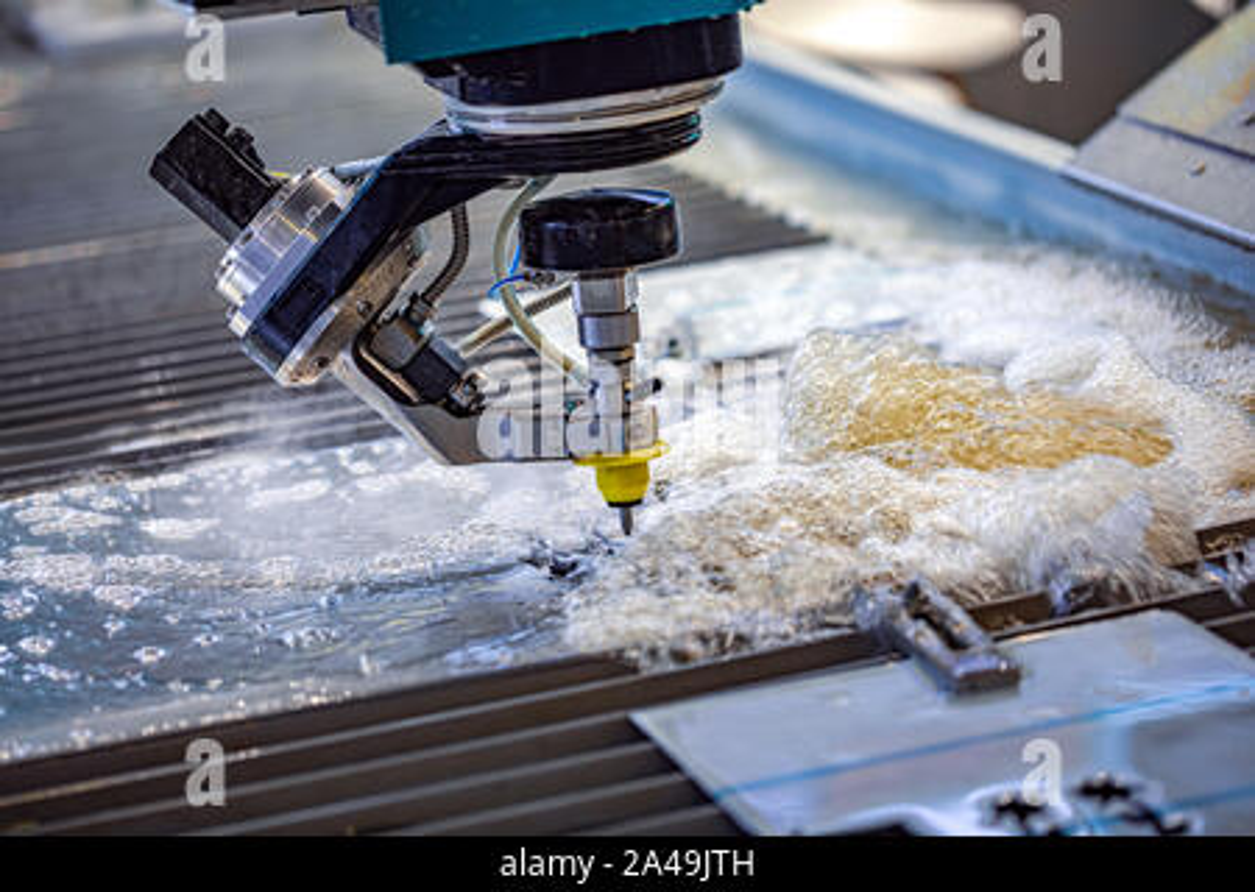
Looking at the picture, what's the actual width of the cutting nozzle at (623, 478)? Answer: 5 cm.
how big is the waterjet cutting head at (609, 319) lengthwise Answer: 18 cm.
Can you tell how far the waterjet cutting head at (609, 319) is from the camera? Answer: 134 cm.
